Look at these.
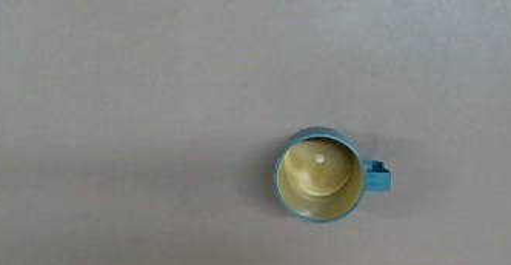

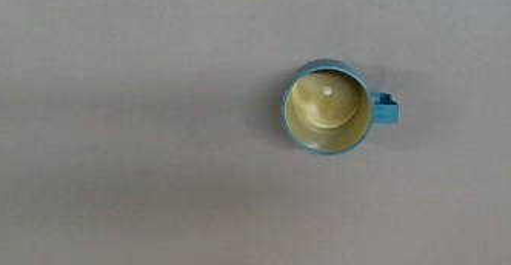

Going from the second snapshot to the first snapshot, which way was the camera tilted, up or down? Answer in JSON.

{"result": "up"}

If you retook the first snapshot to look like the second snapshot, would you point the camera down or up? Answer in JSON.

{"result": "down"}

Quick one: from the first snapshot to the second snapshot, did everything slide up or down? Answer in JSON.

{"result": "up"}

